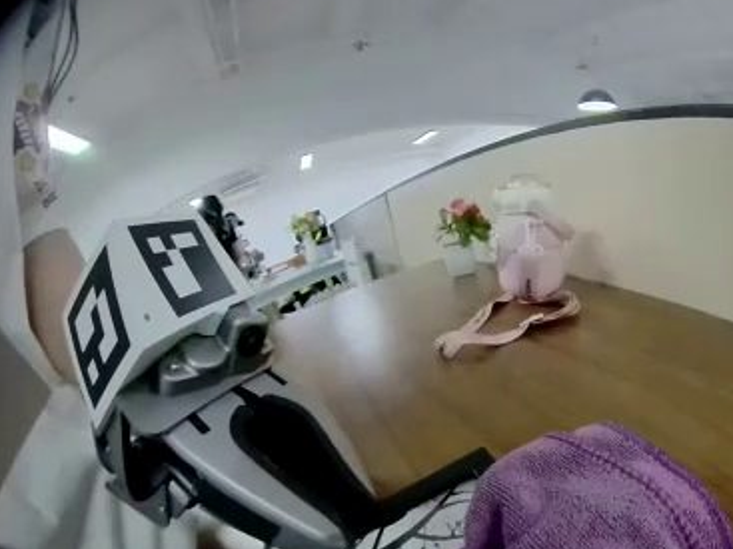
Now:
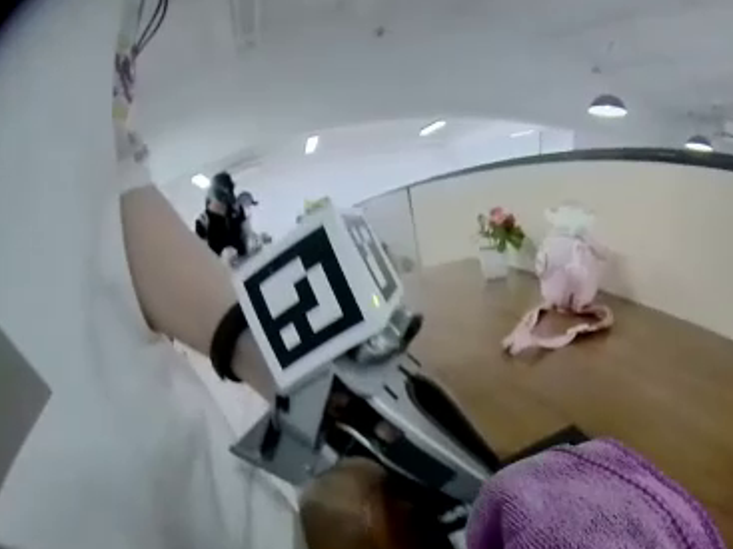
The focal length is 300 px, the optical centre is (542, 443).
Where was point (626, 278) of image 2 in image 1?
[601, 259]
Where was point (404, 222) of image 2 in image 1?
[385, 229]
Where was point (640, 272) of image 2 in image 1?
[615, 251]
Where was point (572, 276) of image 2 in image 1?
[526, 260]
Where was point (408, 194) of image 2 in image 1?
[386, 200]
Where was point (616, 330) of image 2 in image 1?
[585, 319]
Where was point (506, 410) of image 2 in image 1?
[421, 428]
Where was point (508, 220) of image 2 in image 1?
[470, 211]
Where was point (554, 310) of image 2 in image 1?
[514, 302]
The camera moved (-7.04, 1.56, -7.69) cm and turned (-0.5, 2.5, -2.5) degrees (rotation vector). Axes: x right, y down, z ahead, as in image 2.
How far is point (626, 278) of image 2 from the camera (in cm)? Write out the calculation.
Same point in image 1: (601, 259)
Lens distortion: too large to triangulate
Depth by eye: about 53.4 cm
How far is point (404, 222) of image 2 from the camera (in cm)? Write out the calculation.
Same point in image 1: (385, 229)
Lens distortion: too large to triangulate
Depth by eye: about 113.9 cm
